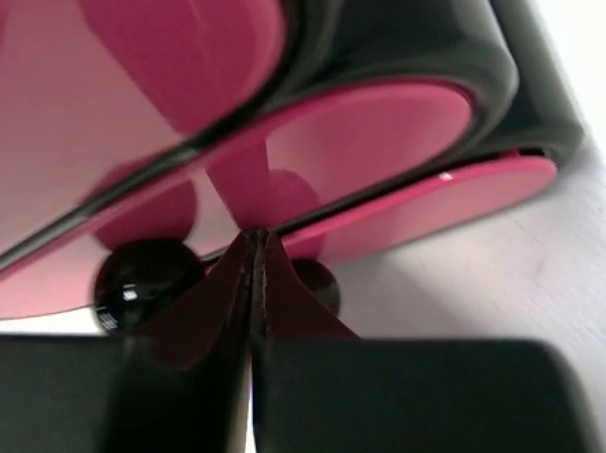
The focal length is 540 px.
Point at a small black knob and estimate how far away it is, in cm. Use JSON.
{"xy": [146, 273], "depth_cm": 12.8}
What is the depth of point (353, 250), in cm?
17.8
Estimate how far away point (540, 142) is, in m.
0.129
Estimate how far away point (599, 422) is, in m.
0.148
